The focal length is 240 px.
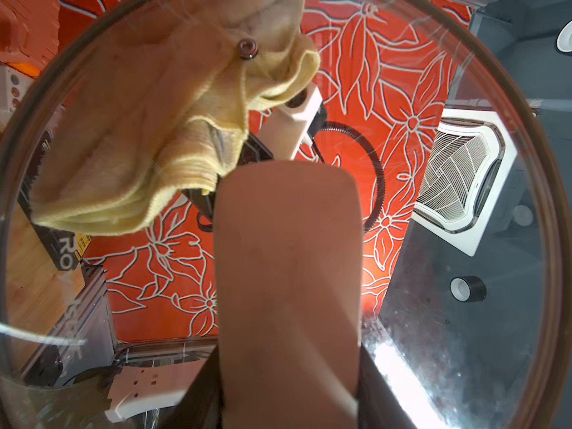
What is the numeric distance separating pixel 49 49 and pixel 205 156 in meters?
0.446

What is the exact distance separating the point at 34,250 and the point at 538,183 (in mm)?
643

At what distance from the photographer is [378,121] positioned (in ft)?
2.139

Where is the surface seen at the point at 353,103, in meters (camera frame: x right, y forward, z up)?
(0.177, 0.622, 0.273)

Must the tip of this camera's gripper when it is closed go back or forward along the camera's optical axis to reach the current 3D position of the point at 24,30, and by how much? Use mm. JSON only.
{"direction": "forward", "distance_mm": 223}

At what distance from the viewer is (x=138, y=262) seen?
2.242 ft

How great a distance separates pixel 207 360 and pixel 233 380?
1.2cm

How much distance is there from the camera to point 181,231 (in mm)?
674

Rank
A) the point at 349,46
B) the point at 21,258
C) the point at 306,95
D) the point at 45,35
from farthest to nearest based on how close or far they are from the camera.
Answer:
1. the point at 349,46
2. the point at 21,258
3. the point at 45,35
4. the point at 306,95

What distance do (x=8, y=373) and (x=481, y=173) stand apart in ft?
7.138

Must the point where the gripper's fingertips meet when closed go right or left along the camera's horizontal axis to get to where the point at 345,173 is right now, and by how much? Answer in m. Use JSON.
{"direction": "right", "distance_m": 0.017}

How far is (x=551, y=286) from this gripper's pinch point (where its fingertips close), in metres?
0.122

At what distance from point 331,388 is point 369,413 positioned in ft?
0.039

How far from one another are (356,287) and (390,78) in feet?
2.281

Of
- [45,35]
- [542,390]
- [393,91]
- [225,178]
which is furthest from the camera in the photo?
[393,91]

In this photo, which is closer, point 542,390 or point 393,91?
point 542,390

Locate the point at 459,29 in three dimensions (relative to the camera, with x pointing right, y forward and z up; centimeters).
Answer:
(7.9, 10.6, 7.9)

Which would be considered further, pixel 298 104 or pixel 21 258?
pixel 21 258

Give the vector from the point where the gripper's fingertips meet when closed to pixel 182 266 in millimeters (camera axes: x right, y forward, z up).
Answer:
(-303, 615, -93)

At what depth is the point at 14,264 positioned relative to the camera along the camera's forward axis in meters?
0.390

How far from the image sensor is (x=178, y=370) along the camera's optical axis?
472mm

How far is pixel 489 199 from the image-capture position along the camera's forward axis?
5.271 feet

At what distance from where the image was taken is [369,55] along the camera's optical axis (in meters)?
0.587

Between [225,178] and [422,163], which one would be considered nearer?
[225,178]

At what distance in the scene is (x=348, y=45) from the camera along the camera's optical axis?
568mm

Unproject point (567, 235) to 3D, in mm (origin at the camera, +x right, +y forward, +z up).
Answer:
(121, 101, -8)

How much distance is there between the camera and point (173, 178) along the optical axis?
0.126 meters
